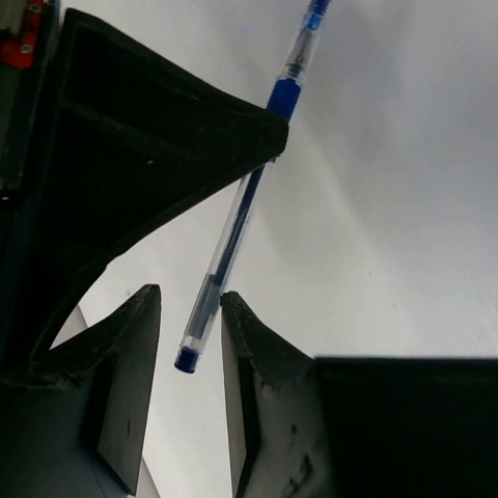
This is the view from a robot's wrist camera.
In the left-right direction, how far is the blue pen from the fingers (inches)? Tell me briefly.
The TCP must translate sideways to align with the blue pen, by 1.4 in right.
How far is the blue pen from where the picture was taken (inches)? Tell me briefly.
The camera is separated from the blue pen by 6.0 in.
